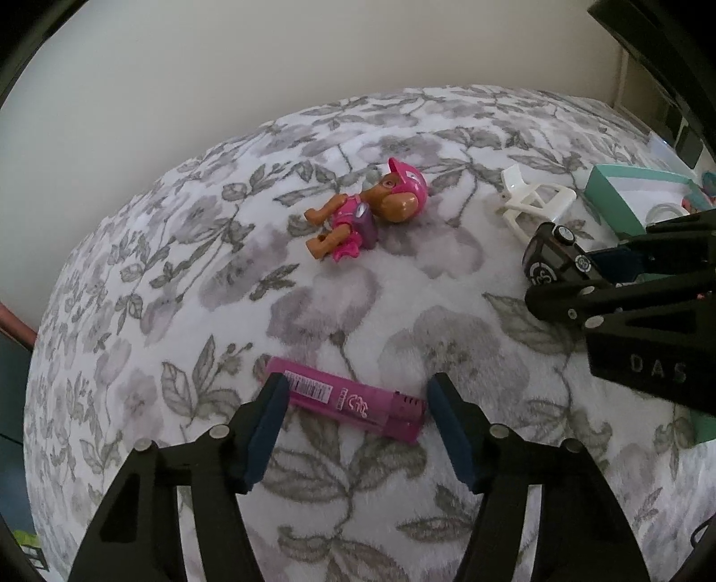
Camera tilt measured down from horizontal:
57°
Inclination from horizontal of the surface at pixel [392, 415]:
16°
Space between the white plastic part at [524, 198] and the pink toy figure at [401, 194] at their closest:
5.0cm
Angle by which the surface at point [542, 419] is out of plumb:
90°
